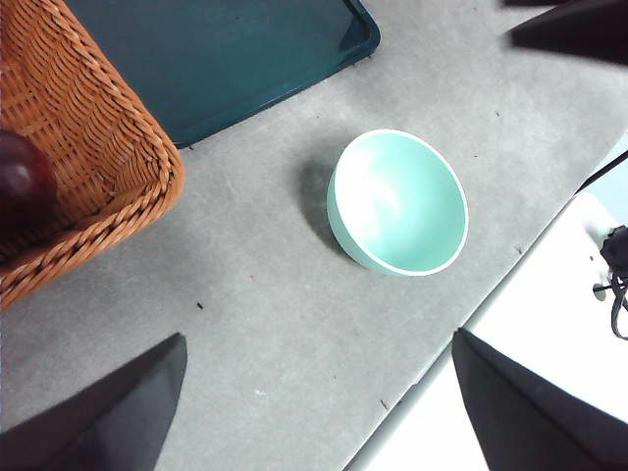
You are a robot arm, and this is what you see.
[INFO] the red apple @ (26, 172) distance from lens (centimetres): 24.3
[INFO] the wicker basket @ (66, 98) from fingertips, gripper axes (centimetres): 16.6 left / 5.3 up / 19.8 forward
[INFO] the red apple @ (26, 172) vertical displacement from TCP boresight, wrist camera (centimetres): 1.8 up
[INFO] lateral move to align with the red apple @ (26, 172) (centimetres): 16.1 left
